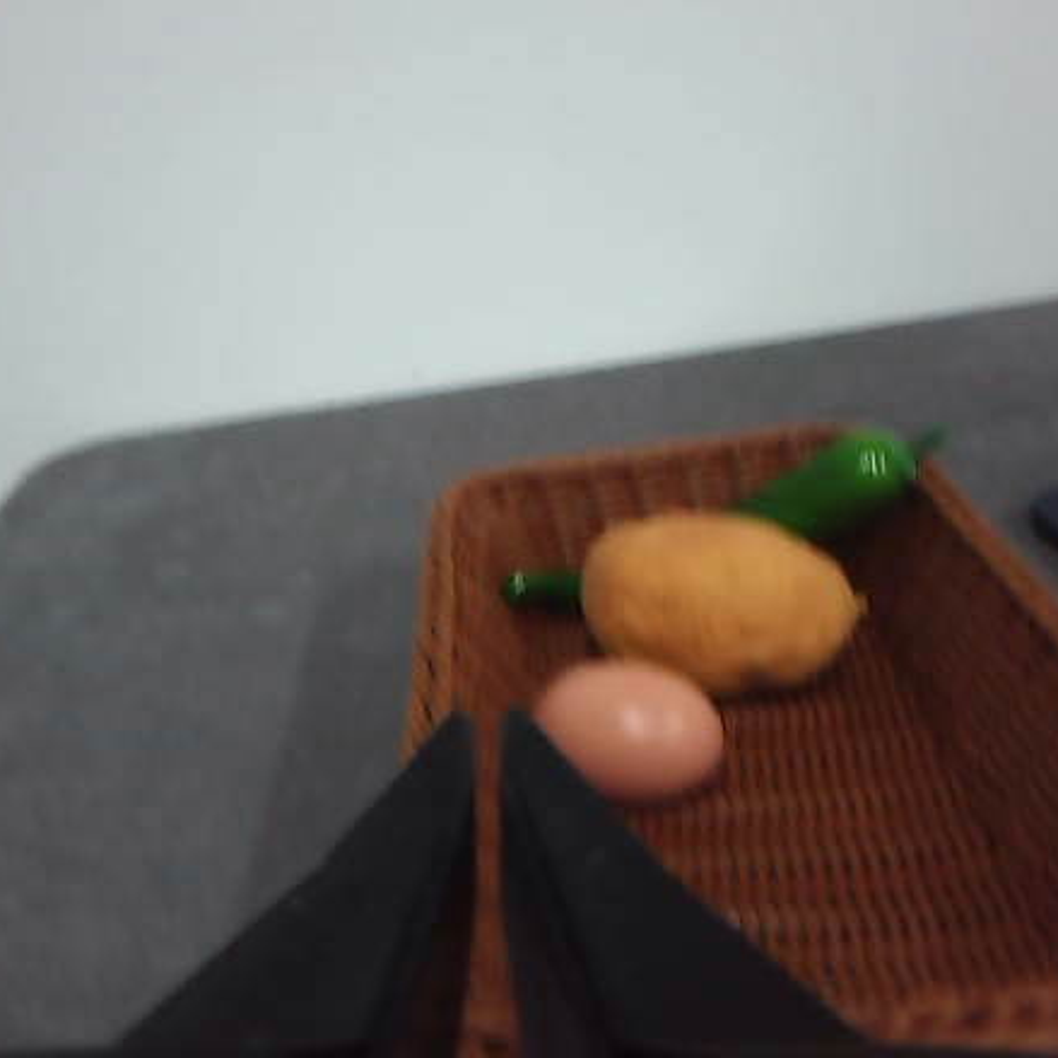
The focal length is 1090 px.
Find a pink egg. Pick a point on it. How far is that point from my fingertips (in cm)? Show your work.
Where the fingertips would meet: pixel (496, 743), depth ≈ 12.3 cm
Pink egg: pixel (627, 729), depth ≈ 33.1 cm
Forward = object depth - fingertip depth = 33.1 - 12.3 = 20.8 cm
Right of the fingertips ≈ 4.1 cm
Down from the fingertips ≈ 4.6 cm
Straight-line distance = √(forward² + right² + down²) = √(20.8² + 4.1² + 4.6²) = 21.7 cm
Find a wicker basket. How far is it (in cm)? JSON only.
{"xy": [1049, 770], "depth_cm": 30.4}
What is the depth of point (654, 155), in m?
0.706
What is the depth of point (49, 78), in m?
0.661
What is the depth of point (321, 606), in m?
0.512
